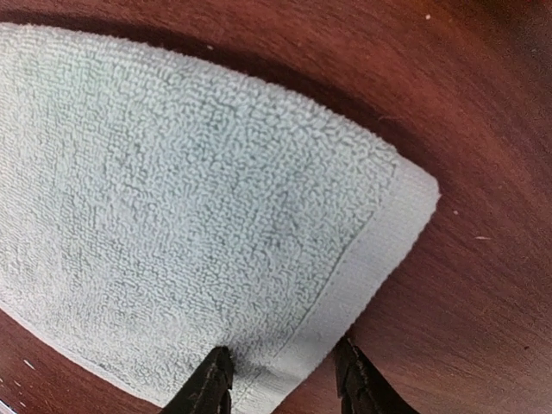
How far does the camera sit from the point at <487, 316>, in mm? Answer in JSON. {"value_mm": 86}
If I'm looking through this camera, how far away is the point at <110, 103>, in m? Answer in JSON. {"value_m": 0.066}
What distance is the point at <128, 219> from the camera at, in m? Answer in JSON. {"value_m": 0.077}
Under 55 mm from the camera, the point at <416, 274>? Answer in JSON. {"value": false}
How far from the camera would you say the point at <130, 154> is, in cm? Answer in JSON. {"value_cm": 7.1}
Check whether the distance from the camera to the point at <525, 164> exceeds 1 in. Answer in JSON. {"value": true}
